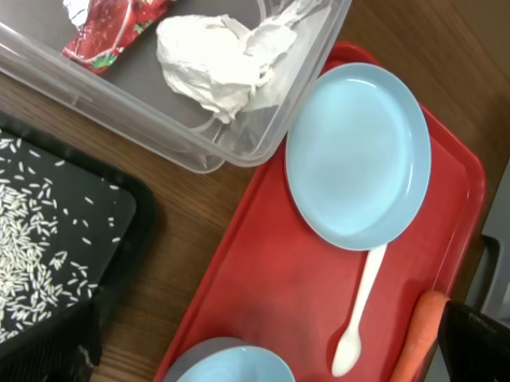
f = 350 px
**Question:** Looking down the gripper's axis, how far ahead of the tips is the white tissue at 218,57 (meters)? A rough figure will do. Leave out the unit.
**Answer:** 0.19

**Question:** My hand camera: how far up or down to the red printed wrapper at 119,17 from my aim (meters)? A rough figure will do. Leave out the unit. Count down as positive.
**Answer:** -0.08

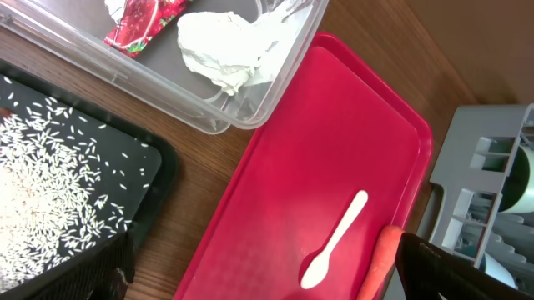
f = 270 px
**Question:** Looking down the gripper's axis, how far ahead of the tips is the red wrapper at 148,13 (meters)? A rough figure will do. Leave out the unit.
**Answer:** 0.20

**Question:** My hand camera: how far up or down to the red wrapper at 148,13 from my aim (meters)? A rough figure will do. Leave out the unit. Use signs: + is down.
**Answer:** -0.08

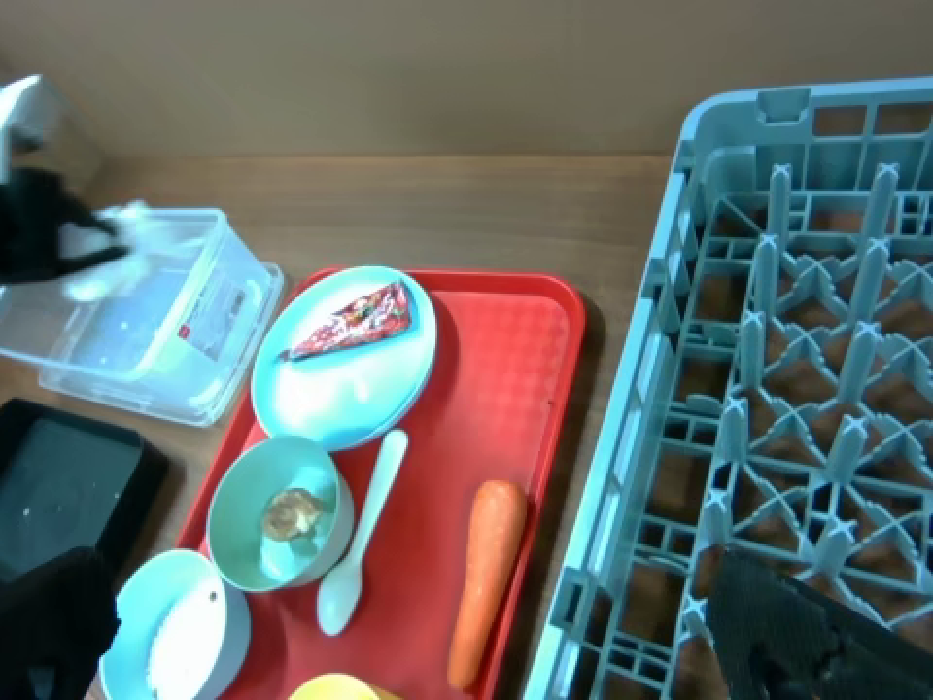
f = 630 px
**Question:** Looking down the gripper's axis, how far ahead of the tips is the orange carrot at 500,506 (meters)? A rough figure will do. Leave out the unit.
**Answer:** 0.26

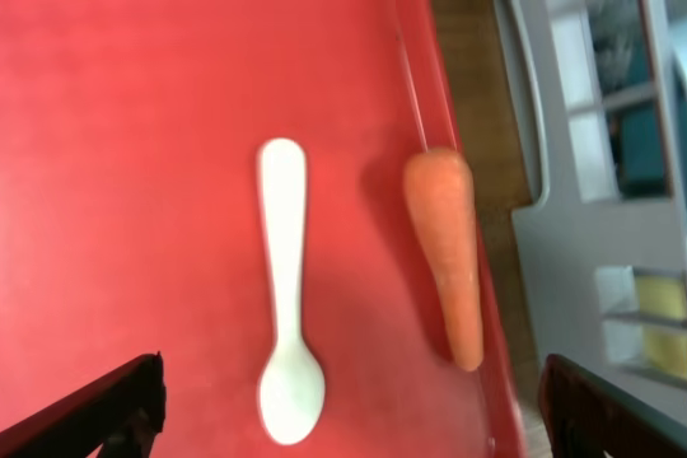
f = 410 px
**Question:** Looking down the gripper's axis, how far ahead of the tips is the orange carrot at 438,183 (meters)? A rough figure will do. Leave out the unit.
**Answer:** 0.13

